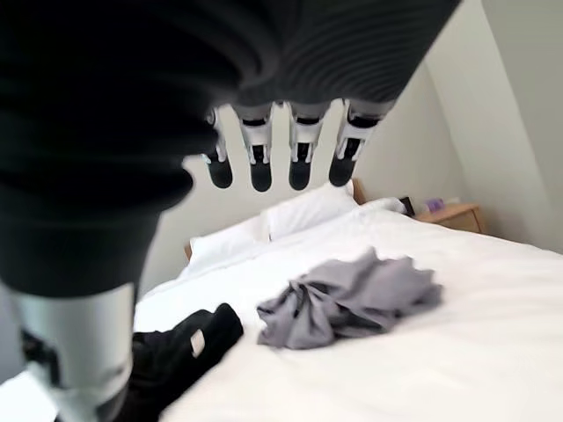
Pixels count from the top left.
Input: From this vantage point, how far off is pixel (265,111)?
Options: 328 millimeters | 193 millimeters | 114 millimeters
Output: 114 millimeters
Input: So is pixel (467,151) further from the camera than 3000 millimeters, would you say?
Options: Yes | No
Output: No
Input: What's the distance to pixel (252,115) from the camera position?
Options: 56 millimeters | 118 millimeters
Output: 118 millimeters
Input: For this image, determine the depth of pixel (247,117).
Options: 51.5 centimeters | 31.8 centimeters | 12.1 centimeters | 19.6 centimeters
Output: 12.1 centimeters
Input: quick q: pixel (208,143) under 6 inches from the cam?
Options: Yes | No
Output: Yes
